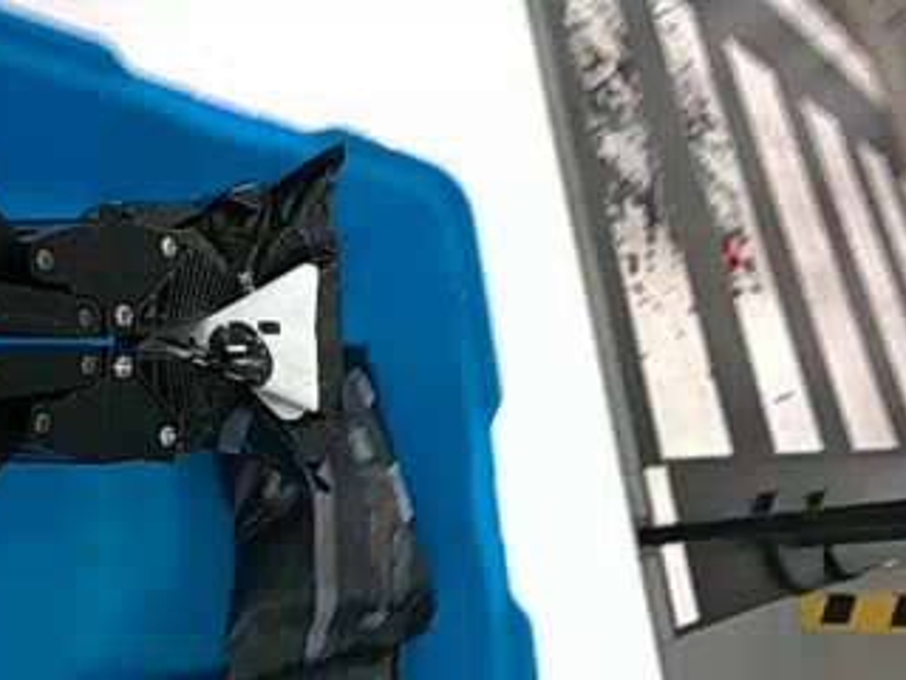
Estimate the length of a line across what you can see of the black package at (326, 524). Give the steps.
Real span ≈ 6.9 cm
Endpoints: (239, 524), (411, 524)
Span in pixels = 411 − 239 = 172 px
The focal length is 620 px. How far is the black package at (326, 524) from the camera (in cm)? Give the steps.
Distance = focal length × real span / span in pixels = 620 × 6.9 / 172 = 24.9 cm
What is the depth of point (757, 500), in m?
2.06
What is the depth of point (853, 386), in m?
2.95
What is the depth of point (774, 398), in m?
2.39
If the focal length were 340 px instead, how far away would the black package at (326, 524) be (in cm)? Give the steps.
Distance = focal length × real span / span in pixels = 340 × 6.9 / 172 = 13.6 cm
